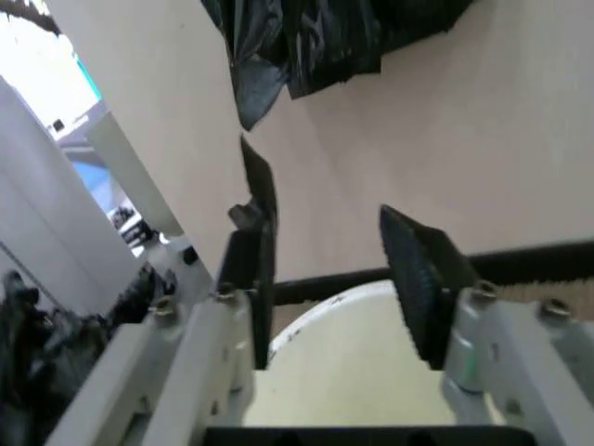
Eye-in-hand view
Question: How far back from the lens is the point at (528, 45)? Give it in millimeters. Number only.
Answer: 342

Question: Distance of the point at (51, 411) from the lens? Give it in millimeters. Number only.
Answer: 714

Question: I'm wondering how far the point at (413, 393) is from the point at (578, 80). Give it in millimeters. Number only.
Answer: 329

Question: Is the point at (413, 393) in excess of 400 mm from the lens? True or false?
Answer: False.

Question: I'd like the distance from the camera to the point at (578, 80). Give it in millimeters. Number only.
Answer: 340

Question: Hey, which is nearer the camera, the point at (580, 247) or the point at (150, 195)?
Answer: point at (580, 247)

